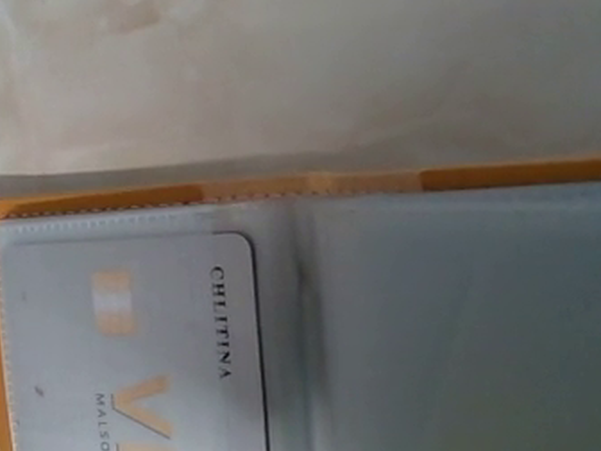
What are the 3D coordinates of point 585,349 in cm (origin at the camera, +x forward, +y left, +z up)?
(9.2, -3.5, -1.6)

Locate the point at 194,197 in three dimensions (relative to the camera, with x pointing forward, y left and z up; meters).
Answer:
(0.122, 0.019, 0.005)

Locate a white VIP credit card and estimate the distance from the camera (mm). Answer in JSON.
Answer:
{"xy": [181, 391], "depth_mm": 115}

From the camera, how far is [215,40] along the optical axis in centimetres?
11.9

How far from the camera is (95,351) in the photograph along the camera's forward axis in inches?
4.82

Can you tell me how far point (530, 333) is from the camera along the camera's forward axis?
3.65 inches

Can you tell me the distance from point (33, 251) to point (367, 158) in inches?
2.54

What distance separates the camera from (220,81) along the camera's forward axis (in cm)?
11.9

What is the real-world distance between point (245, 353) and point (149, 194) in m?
0.036

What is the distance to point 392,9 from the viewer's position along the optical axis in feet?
0.348

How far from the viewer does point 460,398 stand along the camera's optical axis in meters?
0.095

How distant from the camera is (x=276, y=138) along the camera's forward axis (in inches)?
4.55

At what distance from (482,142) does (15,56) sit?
0.092m

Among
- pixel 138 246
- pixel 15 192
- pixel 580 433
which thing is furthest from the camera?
pixel 15 192

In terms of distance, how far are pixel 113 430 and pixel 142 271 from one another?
3.1 cm

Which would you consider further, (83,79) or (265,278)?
(83,79)

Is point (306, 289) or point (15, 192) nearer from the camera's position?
point (306, 289)

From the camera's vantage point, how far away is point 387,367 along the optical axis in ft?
0.326
